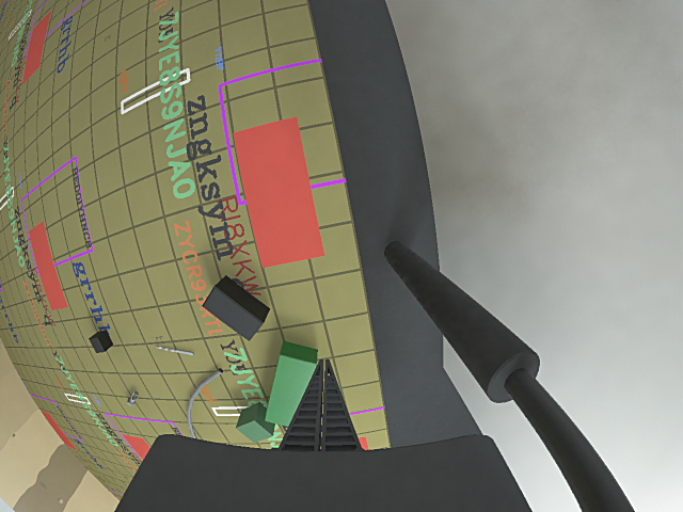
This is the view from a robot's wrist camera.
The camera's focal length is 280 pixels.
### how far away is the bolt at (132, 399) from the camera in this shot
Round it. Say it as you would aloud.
Twenty-nine centimetres.

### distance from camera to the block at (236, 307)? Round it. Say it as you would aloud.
Twenty-three centimetres.

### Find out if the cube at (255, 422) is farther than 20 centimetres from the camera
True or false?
True.

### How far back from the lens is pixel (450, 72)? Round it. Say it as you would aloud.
Fifty-six centimetres.

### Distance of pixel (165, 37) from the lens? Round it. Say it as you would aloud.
Nineteen centimetres.

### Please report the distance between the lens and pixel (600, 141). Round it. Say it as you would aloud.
Twenty-three centimetres.

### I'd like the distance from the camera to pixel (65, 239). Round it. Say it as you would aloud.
Twenty-four centimetres.

